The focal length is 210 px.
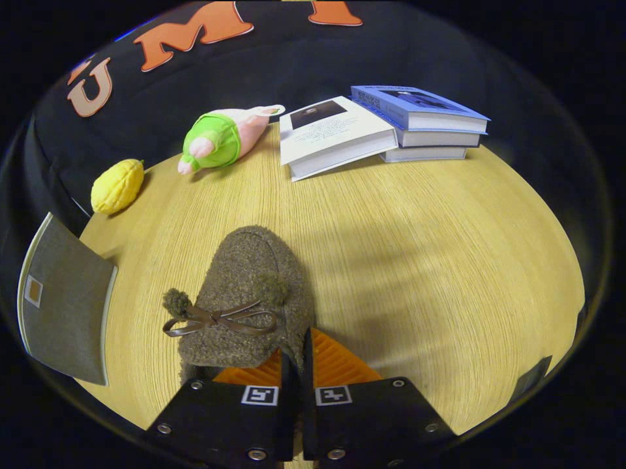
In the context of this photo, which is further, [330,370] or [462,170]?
[462,170]

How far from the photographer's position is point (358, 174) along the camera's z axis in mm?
287

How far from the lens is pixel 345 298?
0.576ft

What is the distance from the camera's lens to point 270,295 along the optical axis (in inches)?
4.79

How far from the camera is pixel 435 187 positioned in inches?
9.75

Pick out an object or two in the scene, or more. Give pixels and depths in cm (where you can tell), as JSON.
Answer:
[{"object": "brown fuzzy shoe", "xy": [250, 293], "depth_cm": 12.6}, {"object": "wooden table", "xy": [430, 260], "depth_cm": 18.4}, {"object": "white book", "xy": [332, 137], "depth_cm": 27.3}, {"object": "grey fabric storage box", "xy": [64, 306]}, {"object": "yellow lemon-shaped toy", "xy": [118, 187]}]

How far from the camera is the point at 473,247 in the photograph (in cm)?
18.2

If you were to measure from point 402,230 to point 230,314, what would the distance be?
18.6 centimetres

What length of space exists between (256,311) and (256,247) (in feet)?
0.203

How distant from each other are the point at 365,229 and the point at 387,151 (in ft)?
0.499

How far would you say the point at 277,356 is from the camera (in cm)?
10.0

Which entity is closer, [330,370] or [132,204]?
[330,370]

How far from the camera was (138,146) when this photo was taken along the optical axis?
50.9 centimetres

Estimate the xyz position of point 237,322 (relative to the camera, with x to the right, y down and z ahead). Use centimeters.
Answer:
(-4.3, 5.8, 10.7)

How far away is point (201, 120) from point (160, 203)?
0.208 meters

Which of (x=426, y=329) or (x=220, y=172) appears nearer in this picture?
(x=426, y=329)

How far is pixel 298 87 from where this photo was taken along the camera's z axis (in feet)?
1.586

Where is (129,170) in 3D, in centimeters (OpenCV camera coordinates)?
(-44.9, -19.2, 35.9)
